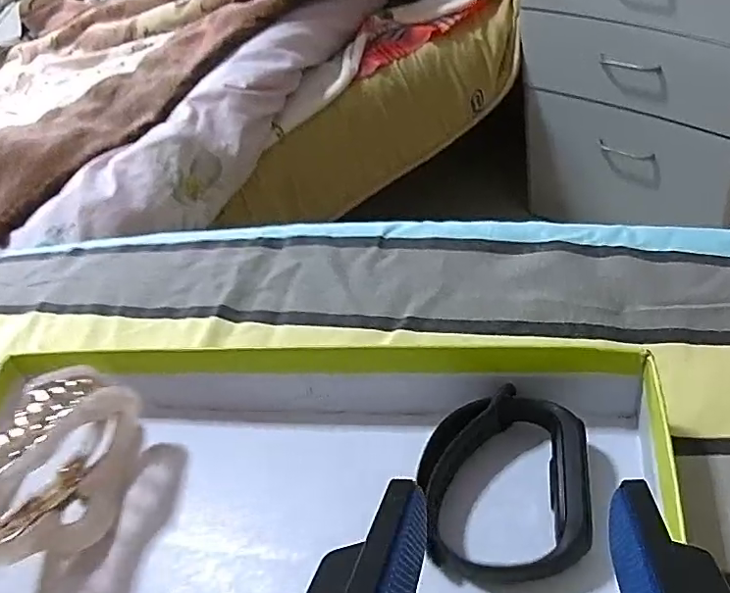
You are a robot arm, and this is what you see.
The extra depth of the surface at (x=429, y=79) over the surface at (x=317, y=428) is 61.6 centimetres.
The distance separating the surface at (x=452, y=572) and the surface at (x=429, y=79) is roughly 77.9 centimetres.
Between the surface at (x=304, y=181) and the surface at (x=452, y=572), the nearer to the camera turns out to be the surface at (x=452, y=572).
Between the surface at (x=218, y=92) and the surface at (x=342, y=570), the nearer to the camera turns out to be the surface at (x=342, y=570).
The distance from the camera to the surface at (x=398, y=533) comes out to 9.9 centimetres.
